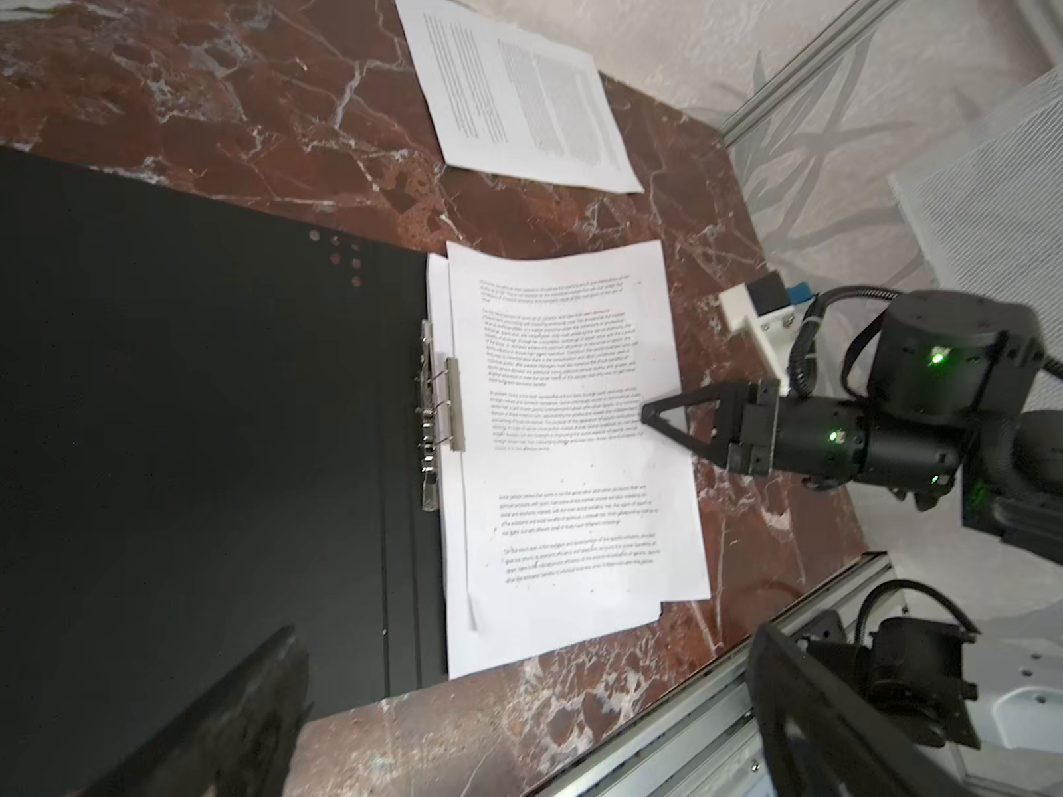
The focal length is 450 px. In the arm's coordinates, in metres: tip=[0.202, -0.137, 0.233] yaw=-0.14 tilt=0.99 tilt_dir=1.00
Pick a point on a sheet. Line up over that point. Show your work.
Sheet: at (580, 496)
Going straight down, the gripper lands at: (319, 620)
Gap right in the picture ≈ 0.201 m
Gap up in the picture ≈ 0.088 m
Picture right, in the arm's axes = (cos(yaw), sin(yaw)) = (cos(-0.14), sin(-0.14)) = (0.990, -0.140)
Picture up, in the arm's axes = (-sin(yaw), cos(yaw)) = (0.140, 0.990)
Move = gap right · picture right + gap up · picture up = 0.201 · (0.990, -0.140) + 0.088 · (0.140, 0.990) = (0.211, 0.059) m
New position = tip + move = (0.202, -0.137) + (0.211, 0.059) = (0.413, -0.078) m
Distance to move = √(0.211² + 0.059²) = 0.219 m
Lined up before the move (within 0.02 m)? 0.219 ≥ 0.02, so no
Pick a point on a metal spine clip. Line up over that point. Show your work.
Metal spine clip: at (430, 408)
Going straight down, the gripper lands at: (319, 620)
Gap right in the picture ≈ 0.056 m
Gap up in the picture ≈ 0.135 m
Picture right, in the arm's axes = (cos(yaw), sin(yaw)) = (cos(-0.14), sin(-0.14)) = (0.990, -0.140)
Picture up, in the arm's axes = (-sin(yaw), cos(yaw)) = (0.140, 0.990)
Move = gap right · picture right + gap up · picture up = 0.056 · (0.990, -0.140) + 0.135 · (0.140, 0.990) = (0.074, 0.126) m
New position = tip + move = (0.202, -0.137) + (0.074, 0.126) = (0.276, -0.011) m
Distance to move = √(0.074² + 0.126²) = 0.146 m
Lined up before the move (within 0.02 m)? 0.146 ≥ 0.02, so no
